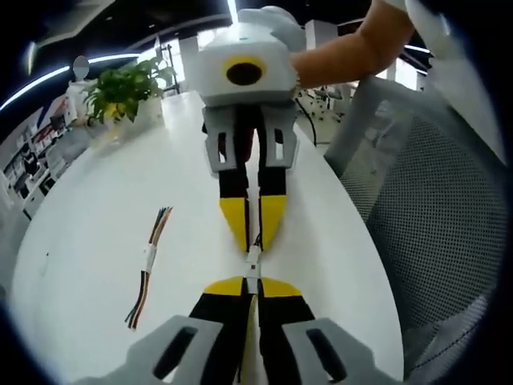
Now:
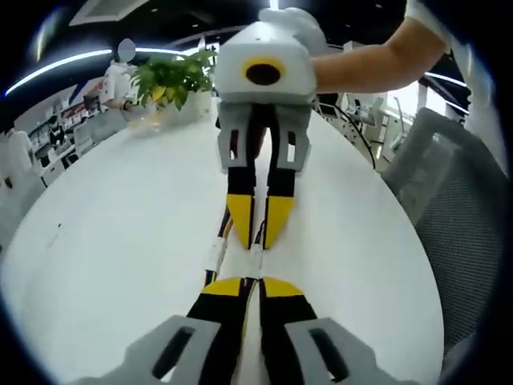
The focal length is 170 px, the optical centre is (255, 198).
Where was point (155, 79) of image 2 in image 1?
[106, 96]
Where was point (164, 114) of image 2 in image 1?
[121, 127]
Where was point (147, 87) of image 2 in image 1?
[101, 105]
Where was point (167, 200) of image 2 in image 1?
[121, 214]
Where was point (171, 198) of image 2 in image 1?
[123, 212]
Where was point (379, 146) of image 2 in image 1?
hidden
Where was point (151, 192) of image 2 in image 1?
[110, 209]
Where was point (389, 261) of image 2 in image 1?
[312, 250]
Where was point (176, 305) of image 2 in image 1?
[128, 297]
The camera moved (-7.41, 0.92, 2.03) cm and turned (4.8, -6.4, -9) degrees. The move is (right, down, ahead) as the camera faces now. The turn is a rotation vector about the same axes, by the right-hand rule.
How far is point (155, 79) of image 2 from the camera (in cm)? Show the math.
In image 1: (106, 96)
Lens distortion: too large to triangulate
Estimated depth: about 38.5 cm
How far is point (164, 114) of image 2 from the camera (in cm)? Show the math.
In image 1: (121, 127)
Lens distortion: too large to triangulate
Estimated depth: about 48.9 cm
